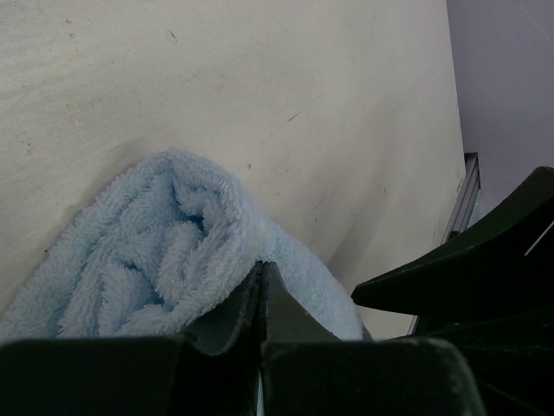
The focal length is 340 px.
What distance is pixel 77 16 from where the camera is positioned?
0.353ft

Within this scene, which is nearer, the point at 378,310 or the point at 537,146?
the point at 378,310

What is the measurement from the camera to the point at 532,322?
13.4 centimetres

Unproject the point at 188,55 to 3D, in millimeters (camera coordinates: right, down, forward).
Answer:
(-39, -65, 140)

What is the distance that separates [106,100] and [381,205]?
9.33 inches

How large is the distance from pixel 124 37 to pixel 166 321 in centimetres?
9.9

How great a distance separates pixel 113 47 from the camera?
11.7cm

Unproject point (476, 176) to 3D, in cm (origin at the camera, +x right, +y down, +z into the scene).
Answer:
(35.3, -6.3, 60.9)

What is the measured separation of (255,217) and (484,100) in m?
0.566

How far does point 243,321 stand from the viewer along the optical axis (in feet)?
0.271

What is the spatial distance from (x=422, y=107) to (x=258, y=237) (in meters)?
0.329

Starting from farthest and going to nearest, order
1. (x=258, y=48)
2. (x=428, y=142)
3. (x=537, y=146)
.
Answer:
1. (x=537, y=146)
2. (x=428, y=142)
3. (x=258, y=48)

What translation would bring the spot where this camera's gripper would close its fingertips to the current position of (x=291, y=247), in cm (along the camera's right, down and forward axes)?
(1.2, -0.8, 0.7)

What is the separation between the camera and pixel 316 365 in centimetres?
3.2

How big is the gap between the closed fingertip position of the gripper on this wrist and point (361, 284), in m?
0.075

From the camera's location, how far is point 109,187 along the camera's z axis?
0.382 feet

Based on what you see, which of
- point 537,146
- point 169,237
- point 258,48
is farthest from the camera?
point 537,146

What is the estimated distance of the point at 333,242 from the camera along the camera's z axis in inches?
9.29

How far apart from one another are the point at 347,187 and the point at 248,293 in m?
0.161

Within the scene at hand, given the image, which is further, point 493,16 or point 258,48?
point 493,16

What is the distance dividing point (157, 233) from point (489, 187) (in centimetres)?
66.7

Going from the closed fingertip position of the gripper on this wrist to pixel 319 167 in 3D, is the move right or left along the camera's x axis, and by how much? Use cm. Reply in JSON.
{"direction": "right", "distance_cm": 3.2}

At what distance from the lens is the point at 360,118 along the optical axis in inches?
10.31

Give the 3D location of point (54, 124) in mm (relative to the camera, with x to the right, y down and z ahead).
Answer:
(-71, -27, 104)

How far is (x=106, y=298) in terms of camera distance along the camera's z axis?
0.112 metres

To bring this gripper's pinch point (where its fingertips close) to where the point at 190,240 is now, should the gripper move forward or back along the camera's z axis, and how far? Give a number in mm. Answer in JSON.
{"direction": "back", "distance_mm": 23}

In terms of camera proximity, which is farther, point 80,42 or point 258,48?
point 258,48
